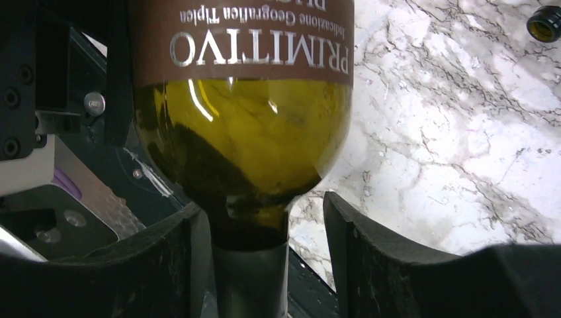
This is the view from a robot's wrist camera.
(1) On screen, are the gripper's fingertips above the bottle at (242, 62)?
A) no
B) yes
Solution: A
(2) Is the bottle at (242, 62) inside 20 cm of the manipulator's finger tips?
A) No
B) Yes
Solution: B
